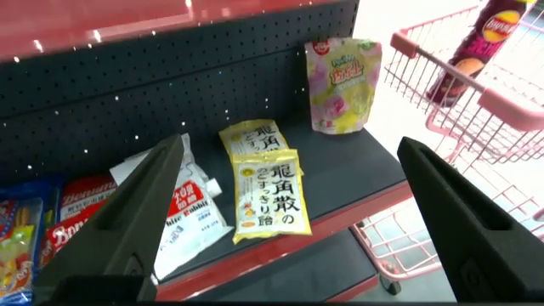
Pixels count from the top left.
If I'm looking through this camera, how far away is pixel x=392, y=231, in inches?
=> I'd estimate 40 inches.
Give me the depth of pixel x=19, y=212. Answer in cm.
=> Close to 47 centimetres.
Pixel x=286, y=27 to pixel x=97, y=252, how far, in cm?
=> roughly 56 centimetres
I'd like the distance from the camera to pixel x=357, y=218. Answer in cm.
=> It's about 54 centimetres away.
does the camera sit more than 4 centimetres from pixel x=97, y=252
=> yes
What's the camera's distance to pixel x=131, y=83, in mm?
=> Close to 494 millimetres.
